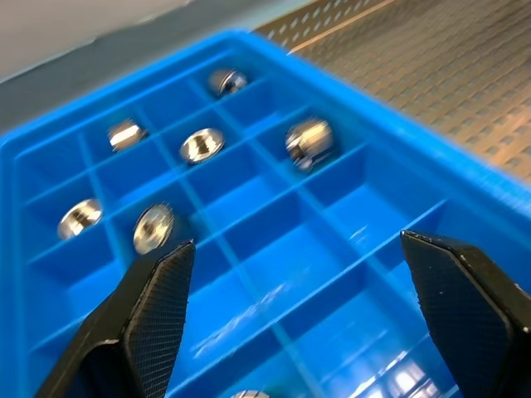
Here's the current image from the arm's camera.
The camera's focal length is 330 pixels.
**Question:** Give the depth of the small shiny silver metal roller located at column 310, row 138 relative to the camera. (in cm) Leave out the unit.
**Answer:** 21.1

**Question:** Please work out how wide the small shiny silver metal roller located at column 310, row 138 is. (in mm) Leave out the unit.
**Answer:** 32

